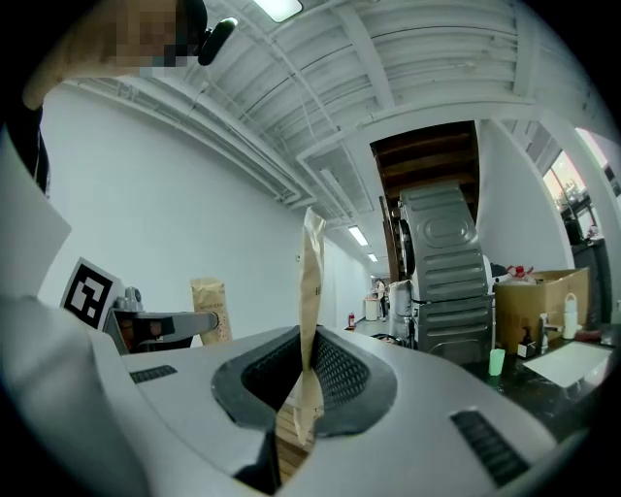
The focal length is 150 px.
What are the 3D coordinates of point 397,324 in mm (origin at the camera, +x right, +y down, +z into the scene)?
(1014, 861, 1465)

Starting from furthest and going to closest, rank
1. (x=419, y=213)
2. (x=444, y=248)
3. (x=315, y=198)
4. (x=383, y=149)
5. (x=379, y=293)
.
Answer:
1. (x=379, y=293)
2. (x=315, y=198)
3. (x=383, y=149)
4. (x=419, y=213)
5. (x=444, y=248)

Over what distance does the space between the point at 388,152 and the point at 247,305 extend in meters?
2.248

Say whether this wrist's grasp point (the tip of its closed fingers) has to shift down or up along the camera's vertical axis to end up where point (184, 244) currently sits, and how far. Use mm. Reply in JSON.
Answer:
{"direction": "up", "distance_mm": 112}

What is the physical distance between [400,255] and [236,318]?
8.096 ft

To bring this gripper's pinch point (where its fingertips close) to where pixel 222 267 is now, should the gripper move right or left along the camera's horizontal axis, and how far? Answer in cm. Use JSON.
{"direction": "left", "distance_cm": 82.3}

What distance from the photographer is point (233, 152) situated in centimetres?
131.2

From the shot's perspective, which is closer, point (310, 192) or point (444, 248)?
point (444, 248)

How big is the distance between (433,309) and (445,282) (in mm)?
179

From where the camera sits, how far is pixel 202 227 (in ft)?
3.747

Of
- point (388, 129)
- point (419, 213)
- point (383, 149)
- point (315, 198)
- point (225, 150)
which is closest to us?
point (419, 213)

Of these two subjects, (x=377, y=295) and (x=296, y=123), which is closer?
(x=296, y=123)

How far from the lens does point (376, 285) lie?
4.214 metres

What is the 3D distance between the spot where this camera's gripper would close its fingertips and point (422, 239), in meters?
1.058

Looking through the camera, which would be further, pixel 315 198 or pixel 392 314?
pixel 315 198

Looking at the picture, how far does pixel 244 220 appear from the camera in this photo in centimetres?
152.3

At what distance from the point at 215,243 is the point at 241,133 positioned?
103.4 cm

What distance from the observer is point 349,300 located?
3649 millimetres

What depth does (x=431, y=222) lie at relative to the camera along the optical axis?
82.3 cm

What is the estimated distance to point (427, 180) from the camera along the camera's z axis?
143.7 centimetres

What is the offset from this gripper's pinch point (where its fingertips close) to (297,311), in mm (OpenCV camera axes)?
(-183, 802, 1892)

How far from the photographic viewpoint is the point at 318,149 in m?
1.275

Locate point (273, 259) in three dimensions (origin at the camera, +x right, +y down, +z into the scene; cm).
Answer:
(-46.9, 10.6, 179.2)

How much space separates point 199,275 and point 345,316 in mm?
3218

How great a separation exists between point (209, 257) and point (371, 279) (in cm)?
430.5

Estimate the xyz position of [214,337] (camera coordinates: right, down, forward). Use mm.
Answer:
(-131, 118, 163)

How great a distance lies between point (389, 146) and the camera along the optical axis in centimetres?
131.6
